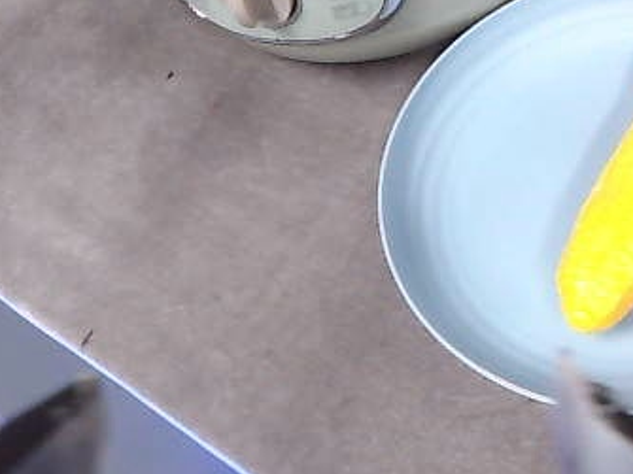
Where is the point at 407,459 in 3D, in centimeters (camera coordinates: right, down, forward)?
(3.6, 8.9, 33.8)

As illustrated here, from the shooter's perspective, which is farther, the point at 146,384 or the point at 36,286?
the point at 36,286

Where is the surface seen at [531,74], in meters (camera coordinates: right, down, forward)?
(0.099, -0.074, 0.388)

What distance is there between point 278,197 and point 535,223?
0.421 ft

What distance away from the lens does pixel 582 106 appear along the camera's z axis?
373 mm

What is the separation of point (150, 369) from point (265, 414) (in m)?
0.066

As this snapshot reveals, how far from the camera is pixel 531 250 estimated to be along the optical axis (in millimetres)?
352

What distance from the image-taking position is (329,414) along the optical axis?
1.177 feet

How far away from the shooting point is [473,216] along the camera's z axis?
1.210 feet

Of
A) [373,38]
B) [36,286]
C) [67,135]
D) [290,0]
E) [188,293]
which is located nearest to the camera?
[290,0]

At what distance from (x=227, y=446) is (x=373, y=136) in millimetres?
161

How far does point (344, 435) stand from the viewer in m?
0.352

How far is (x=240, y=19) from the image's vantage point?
1.240 ft

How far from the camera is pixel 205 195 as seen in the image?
437 mm

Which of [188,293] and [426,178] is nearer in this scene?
[426,178]

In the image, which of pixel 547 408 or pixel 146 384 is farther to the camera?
pixel 146 384

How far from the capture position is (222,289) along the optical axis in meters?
0.408

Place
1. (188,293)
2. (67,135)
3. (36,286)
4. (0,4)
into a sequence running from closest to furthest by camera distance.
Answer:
(188,293) < (36,286) < (67,135) < (0,4)

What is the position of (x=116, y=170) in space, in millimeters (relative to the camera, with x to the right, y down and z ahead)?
(-109, -36, 468)

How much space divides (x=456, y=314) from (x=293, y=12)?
0.147m

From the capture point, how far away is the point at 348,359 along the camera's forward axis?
14.44 inches

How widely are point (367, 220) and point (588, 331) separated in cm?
12.0

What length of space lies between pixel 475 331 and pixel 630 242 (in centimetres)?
7.0
